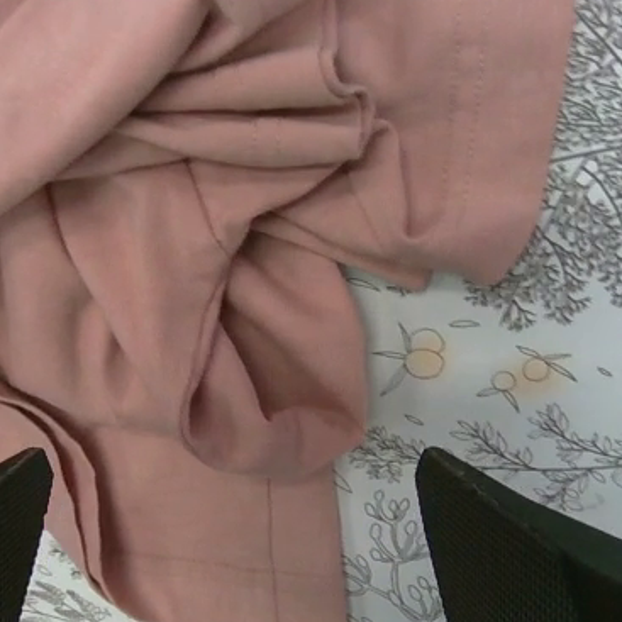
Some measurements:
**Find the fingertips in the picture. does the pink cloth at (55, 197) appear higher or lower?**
The pink cloth at (55, 197) is higher in the picture.

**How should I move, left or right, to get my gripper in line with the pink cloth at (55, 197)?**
With the gripper as reference, the pink cloth at (55, 197) sits to the left.

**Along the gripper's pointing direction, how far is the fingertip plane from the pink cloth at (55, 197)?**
Along the tool axis, the pink cloth at (55, 197) sits beyond the tool tip by 7.6cm.

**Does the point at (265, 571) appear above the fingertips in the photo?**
No.

